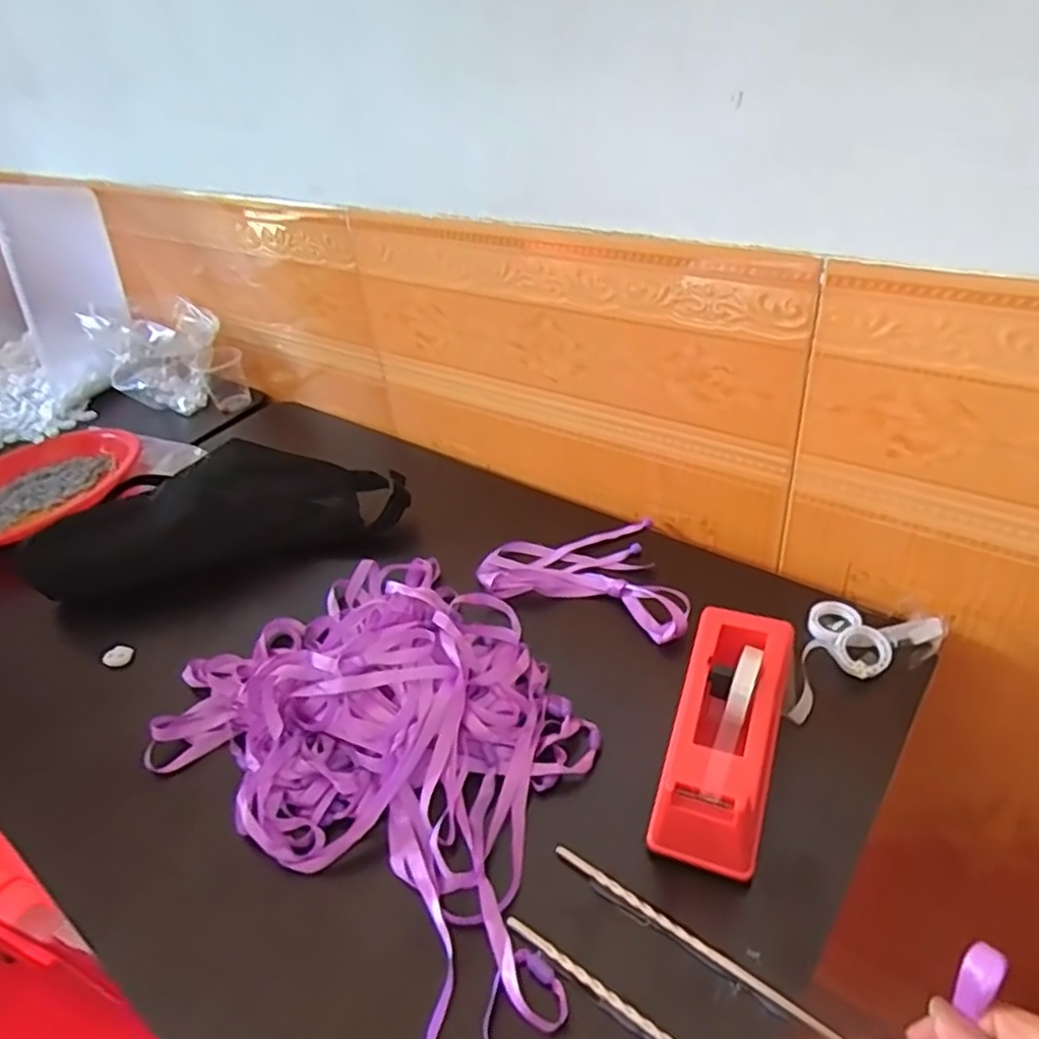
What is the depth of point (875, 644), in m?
0.522
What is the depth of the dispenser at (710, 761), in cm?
44.2
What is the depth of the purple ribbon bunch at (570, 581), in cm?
61.7
